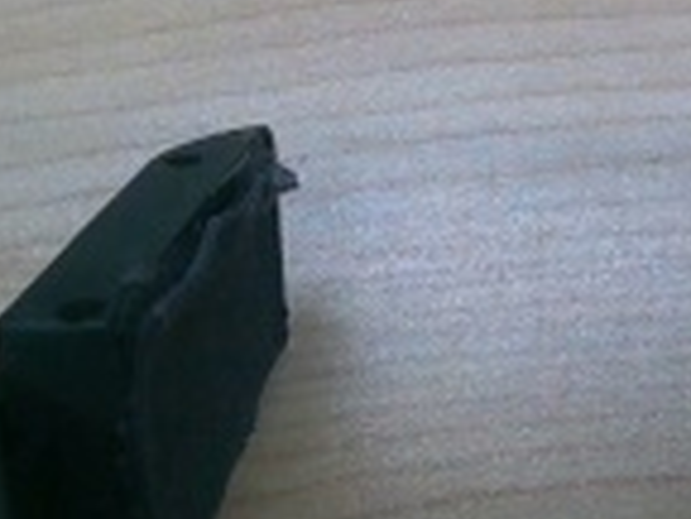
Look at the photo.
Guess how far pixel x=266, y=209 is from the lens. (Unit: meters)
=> About 0.089 m from the camera.
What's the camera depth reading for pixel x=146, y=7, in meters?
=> It's about 0.129 m away.
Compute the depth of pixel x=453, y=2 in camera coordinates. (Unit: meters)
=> Roughly 0.124 m.
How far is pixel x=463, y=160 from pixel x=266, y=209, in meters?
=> Roughly 0.033 m in a straight line.
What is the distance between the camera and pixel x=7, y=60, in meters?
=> Maybe 0.128 m.
